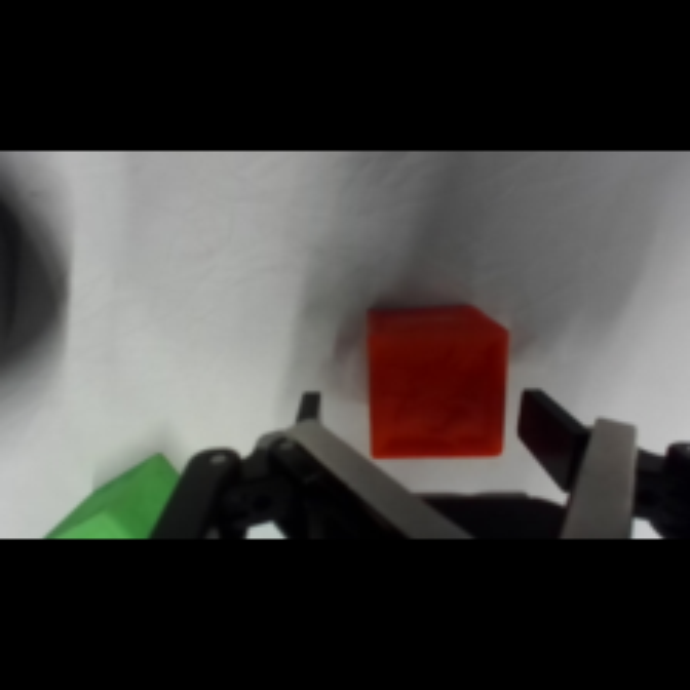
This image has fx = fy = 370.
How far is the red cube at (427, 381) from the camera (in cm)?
14.6
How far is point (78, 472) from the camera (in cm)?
22.1
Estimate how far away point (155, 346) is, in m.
0.199
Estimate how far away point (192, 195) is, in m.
0.180
